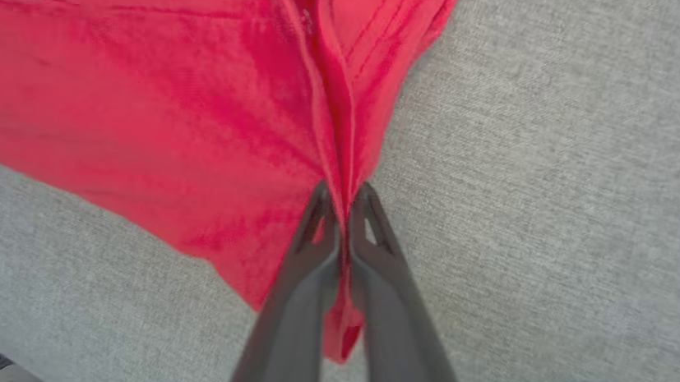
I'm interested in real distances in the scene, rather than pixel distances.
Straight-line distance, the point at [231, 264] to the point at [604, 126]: 14.0 centimeters.
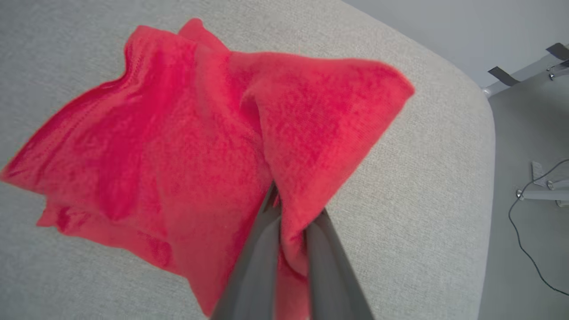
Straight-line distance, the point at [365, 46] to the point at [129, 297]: 34.0 centimeters.
